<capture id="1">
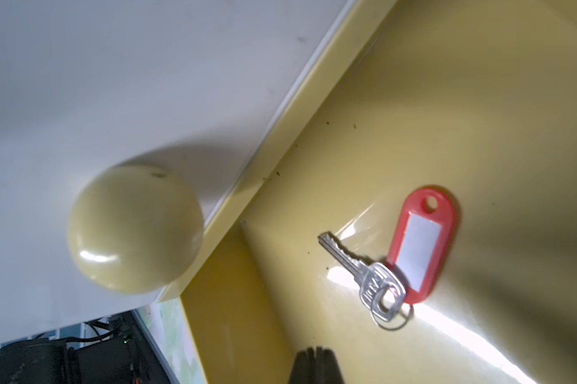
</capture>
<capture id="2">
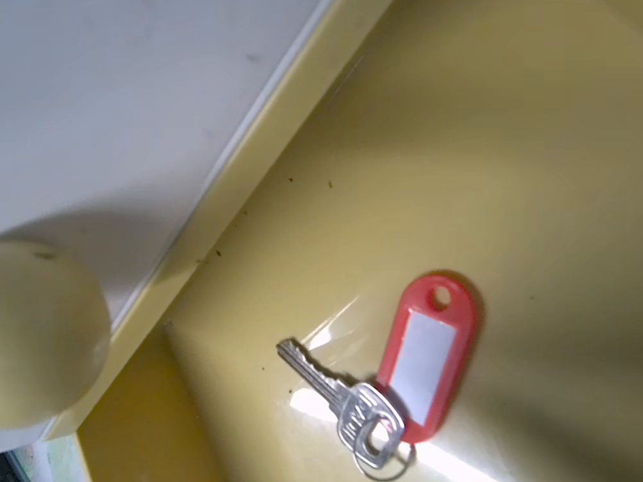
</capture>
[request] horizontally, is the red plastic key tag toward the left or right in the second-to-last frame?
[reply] Right
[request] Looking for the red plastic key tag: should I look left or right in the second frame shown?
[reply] Right
